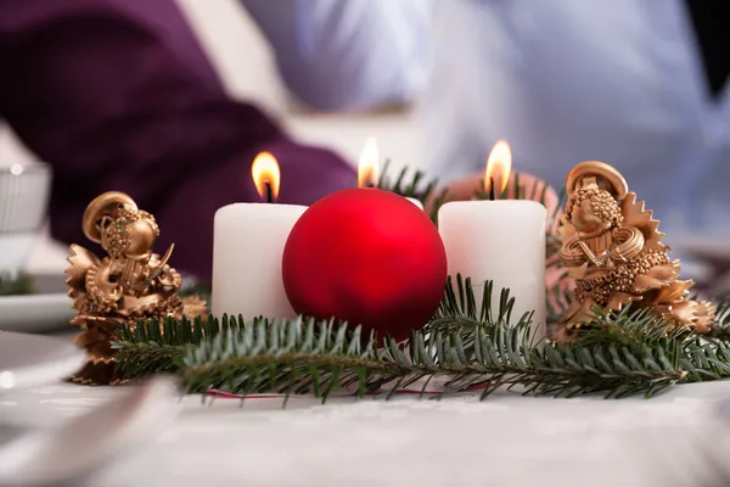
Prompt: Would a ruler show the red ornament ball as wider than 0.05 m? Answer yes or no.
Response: Yes.

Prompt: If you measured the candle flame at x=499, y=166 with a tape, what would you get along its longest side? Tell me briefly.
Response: Maybe 0.023 m.

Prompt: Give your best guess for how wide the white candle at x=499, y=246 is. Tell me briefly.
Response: It's about 0.046 m across.

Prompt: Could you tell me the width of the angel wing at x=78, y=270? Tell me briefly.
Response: My estimate is 0.015 m.

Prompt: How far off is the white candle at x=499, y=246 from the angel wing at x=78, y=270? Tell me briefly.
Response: Roughly 0.192 m in a straight line.

